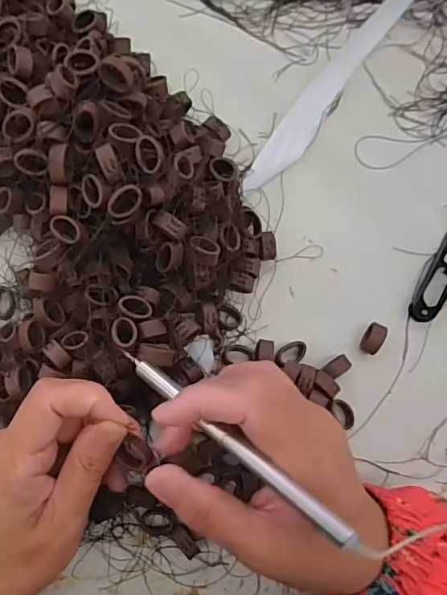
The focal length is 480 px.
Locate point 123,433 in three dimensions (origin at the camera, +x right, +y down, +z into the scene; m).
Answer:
(-0.049, 0.066, 0.223)

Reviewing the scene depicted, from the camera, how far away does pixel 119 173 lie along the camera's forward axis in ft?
0.909

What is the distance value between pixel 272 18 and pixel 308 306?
0.215m

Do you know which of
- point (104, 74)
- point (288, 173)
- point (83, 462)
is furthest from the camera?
point (288, 173)

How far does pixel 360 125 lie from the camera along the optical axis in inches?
14.95

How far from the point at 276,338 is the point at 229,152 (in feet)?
0.453

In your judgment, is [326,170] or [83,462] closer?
[83,462]

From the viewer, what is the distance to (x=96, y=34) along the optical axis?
1.076 ft

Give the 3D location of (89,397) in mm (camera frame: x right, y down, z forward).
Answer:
(-61, 46, 209)

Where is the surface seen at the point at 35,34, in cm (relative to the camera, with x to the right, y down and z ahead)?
(-11.8, -16.1, 31.0)

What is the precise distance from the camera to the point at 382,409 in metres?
0.335

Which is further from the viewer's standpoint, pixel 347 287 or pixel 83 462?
pixel 347 287

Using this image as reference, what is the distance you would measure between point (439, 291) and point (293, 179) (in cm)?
12.6

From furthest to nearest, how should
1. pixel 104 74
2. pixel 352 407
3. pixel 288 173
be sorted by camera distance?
pixel 288 173
pixel 352 407
pixel 104 74

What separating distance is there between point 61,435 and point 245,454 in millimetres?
93

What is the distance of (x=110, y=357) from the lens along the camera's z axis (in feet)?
0.902

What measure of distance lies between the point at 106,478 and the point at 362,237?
9.48 inches

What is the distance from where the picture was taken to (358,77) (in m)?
0.391

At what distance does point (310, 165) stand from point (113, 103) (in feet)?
0.476

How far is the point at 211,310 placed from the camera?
31.4 centimetres

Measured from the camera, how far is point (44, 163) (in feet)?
0.912

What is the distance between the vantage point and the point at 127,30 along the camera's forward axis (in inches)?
14.58
